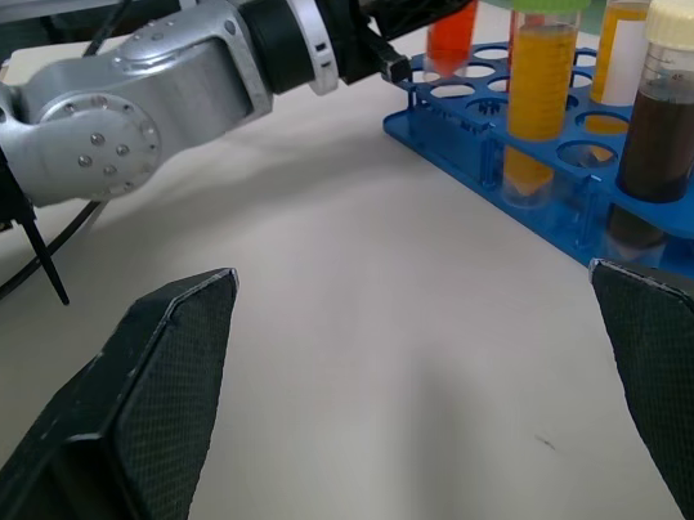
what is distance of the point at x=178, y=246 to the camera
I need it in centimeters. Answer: 27.8 centimetres
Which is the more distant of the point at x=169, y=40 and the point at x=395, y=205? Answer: The point at x=395, y=205
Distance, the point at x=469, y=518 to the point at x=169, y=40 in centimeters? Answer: 22.9 centimetres
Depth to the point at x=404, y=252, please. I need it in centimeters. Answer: 25.8 centimetres
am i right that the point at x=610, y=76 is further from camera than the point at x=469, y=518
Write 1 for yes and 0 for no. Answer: 1
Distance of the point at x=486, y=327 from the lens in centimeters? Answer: 21.2 centimetres
